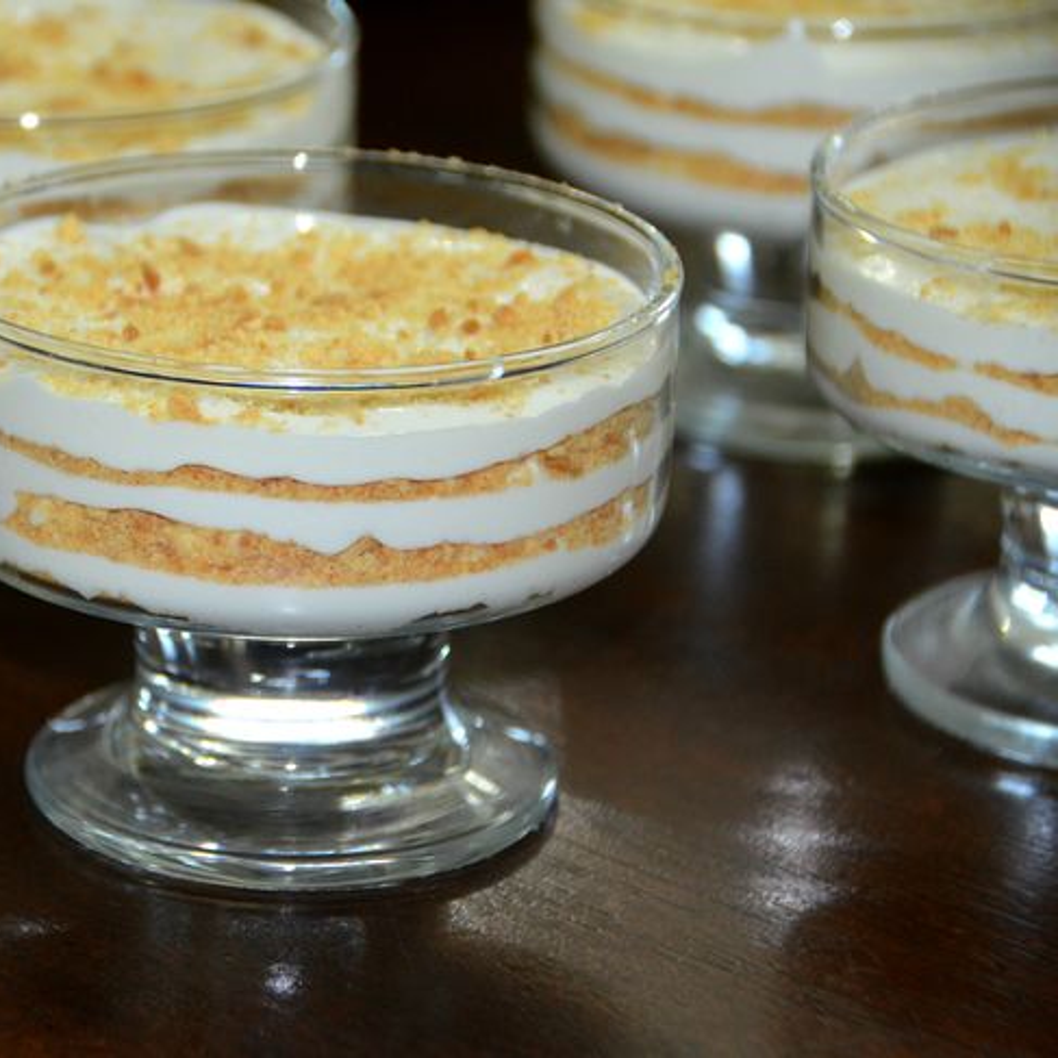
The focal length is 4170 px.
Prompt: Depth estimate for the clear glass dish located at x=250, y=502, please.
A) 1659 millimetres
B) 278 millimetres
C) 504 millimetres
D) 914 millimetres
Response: C

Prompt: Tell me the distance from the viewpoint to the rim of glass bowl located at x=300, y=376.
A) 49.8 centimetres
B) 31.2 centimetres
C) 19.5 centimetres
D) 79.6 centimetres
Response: A

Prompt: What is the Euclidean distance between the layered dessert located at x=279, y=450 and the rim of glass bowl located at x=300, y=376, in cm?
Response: 0.9 centimetres.

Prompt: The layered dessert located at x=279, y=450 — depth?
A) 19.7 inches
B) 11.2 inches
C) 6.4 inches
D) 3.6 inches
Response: A

